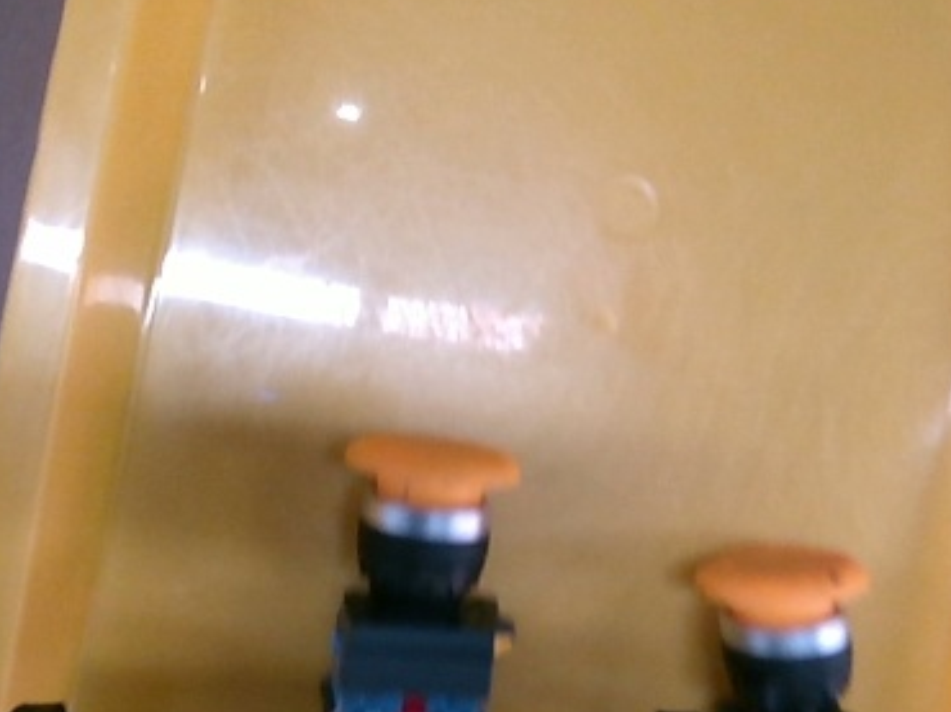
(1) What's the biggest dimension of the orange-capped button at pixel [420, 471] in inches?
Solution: 1.4
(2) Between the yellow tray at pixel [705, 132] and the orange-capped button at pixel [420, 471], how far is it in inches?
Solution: 4.4
